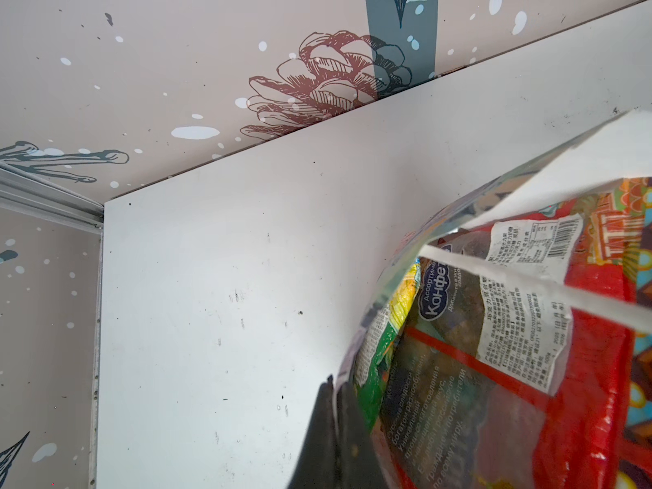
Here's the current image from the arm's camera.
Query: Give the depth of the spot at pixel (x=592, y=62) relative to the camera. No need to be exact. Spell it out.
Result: thirty-four centimetres
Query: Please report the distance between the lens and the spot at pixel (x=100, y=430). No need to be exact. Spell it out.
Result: forty centimetres
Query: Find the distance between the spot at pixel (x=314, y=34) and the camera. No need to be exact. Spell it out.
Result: thirty-three centimetres
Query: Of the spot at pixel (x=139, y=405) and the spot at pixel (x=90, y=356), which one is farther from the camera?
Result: the spot at pixel (x=90, y=356)
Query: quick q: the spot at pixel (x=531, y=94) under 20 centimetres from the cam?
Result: no
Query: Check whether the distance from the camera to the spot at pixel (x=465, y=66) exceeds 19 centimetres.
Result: yes
